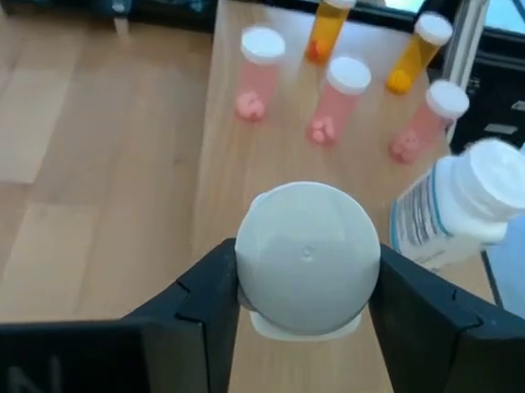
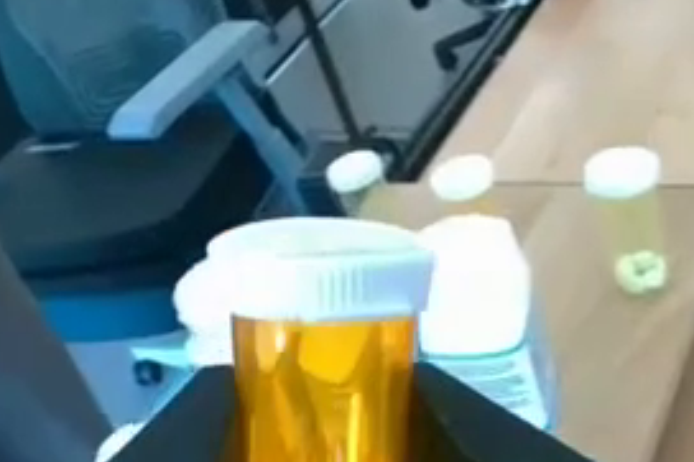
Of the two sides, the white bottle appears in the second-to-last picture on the right.
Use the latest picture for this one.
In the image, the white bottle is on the right.
